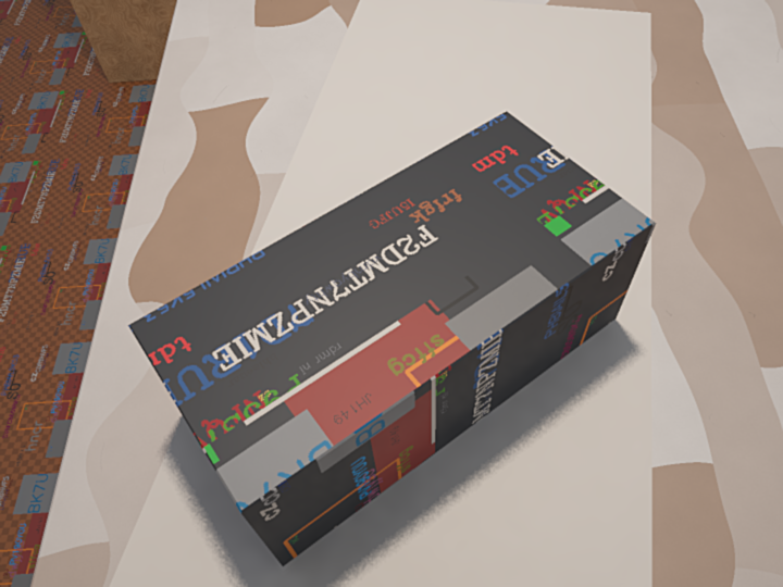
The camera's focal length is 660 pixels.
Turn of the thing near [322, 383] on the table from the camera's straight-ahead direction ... 58°
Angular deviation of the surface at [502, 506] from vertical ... 90°
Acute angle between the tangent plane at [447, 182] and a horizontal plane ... 0°
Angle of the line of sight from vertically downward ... 35°
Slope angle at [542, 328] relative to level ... 90°
